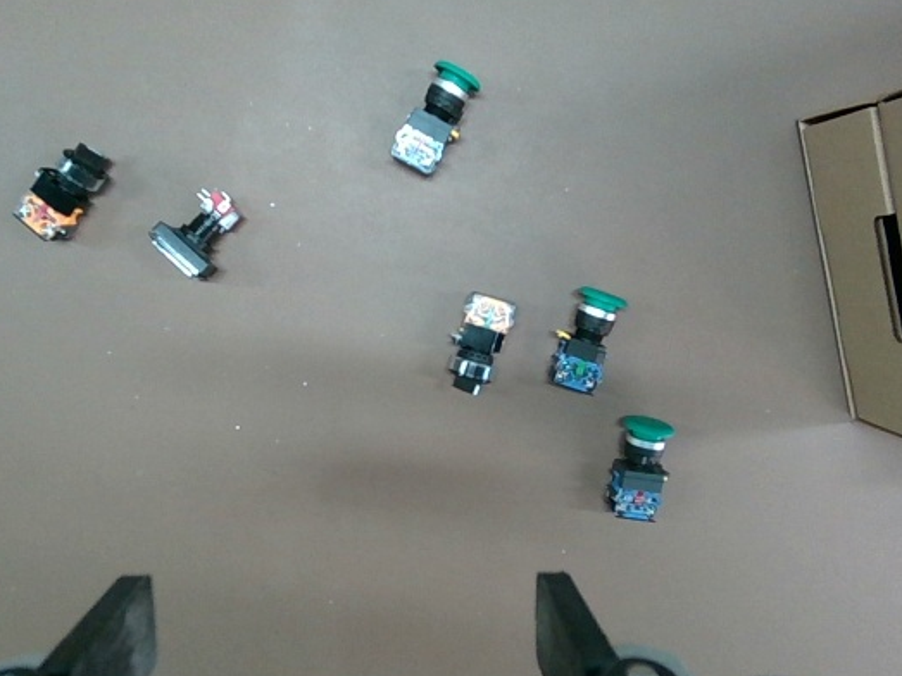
With the gripper as reference, the green-capped buttons at 642,466 sit to the right.
The forward offset of the green-capped buttons at 642,466 from the gripper's fingertips along the tool axis is 34.6 cm.
